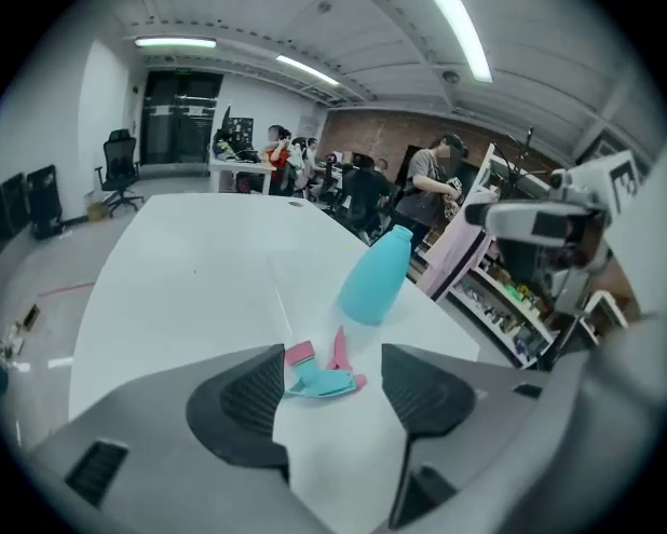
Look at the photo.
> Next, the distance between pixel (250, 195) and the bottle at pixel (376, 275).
0.586 metres.
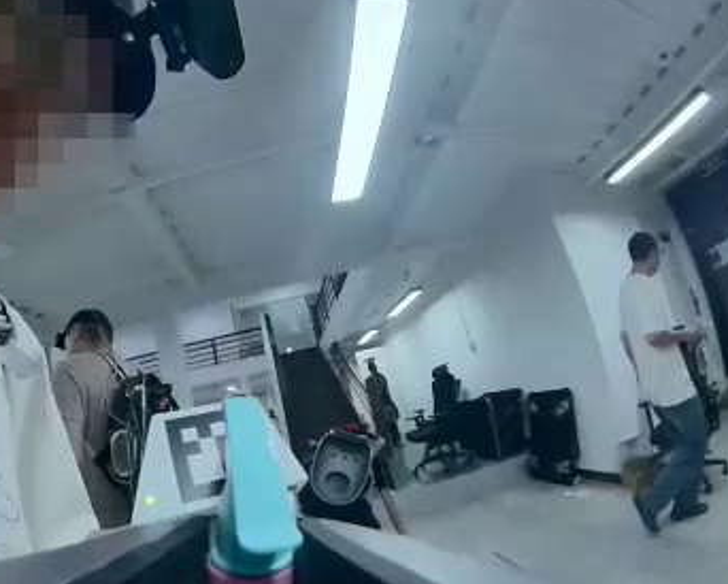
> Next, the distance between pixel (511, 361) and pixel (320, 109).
3.326 metres.
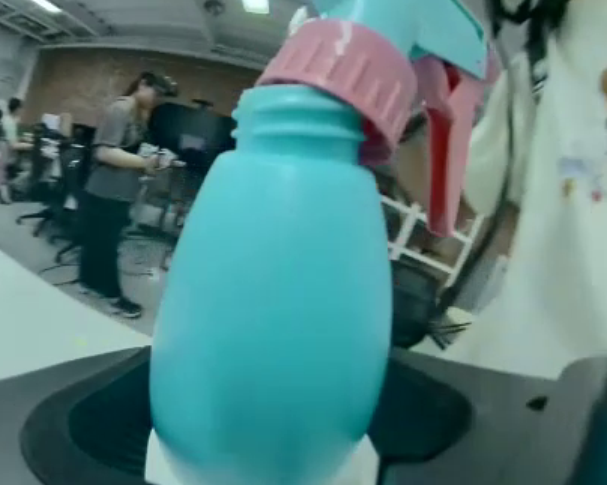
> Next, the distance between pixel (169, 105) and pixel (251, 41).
1.449 metres.
